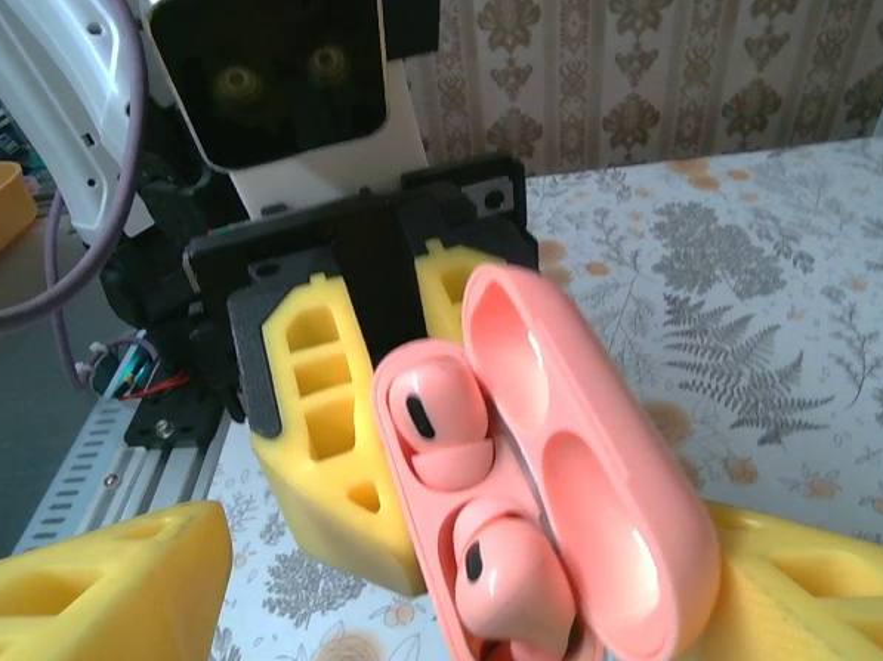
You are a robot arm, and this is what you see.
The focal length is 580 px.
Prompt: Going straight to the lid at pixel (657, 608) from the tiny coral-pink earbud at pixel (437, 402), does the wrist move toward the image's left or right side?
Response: Right.

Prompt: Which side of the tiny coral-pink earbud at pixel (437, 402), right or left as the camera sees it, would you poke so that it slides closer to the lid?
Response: Left.

